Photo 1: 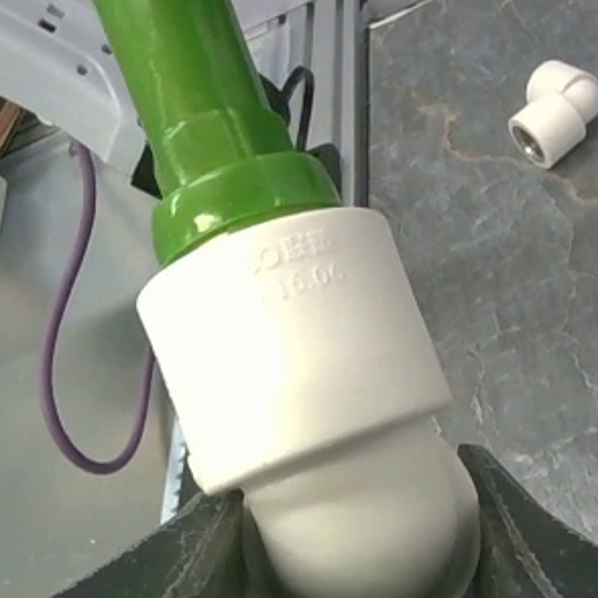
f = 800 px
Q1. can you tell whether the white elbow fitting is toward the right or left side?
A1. right

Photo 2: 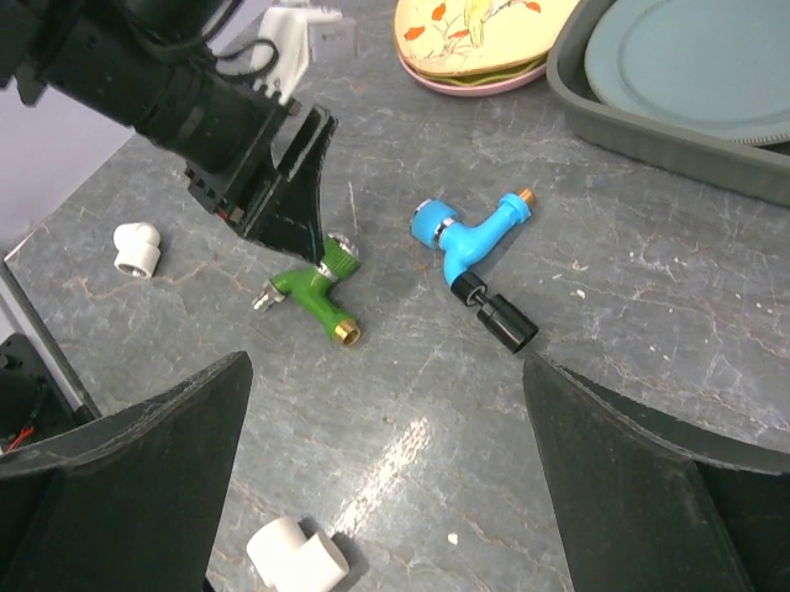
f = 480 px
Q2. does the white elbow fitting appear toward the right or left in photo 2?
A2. left

